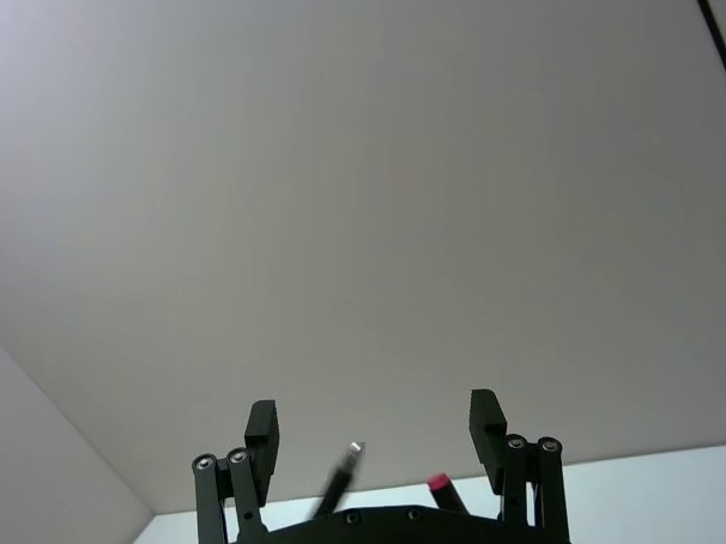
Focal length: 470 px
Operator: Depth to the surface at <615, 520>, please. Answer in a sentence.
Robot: The distance from the camera to the surface at <615, 520> is 37.8 cm.
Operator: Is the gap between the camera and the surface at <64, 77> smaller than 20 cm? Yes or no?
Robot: No
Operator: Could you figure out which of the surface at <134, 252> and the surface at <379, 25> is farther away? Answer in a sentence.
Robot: Comparing the surface at <134, 252> with the surface at <379, 25>, the object at greater depth is the surface at <134, 252>.
